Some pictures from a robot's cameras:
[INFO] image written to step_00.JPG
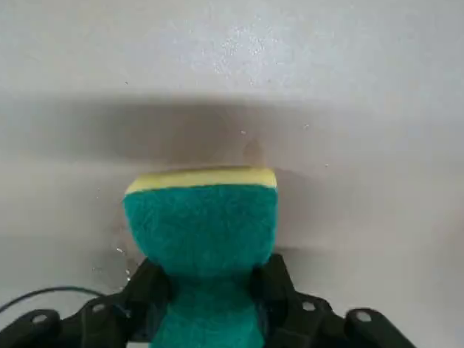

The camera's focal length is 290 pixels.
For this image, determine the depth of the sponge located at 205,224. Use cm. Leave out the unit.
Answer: 12.0
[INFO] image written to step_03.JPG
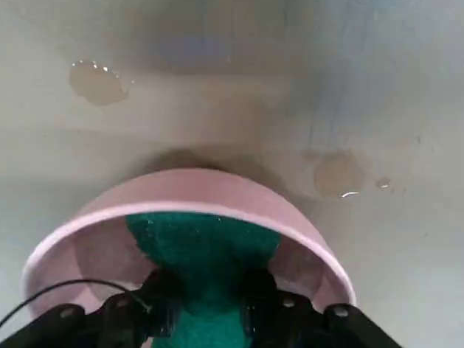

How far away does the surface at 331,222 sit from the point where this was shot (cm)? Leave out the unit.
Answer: 15.9
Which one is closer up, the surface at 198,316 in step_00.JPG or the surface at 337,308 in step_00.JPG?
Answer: surface at 198,316 in step_00.JPG
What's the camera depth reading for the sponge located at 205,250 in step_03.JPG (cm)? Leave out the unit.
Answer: 12.4
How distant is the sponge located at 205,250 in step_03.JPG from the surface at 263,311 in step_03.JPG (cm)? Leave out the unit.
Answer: 3.5
